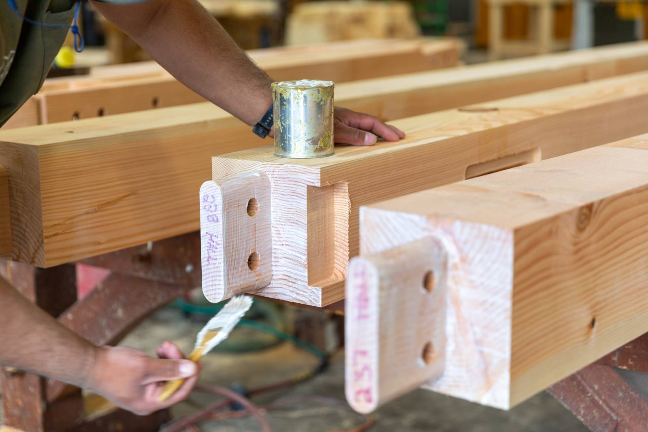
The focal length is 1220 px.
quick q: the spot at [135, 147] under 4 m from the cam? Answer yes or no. yes
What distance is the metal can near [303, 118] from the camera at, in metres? 1.86 m
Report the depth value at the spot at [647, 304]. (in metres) 1.78 m
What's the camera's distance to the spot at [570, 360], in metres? 1.65 m
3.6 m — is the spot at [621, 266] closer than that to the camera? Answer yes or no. yes
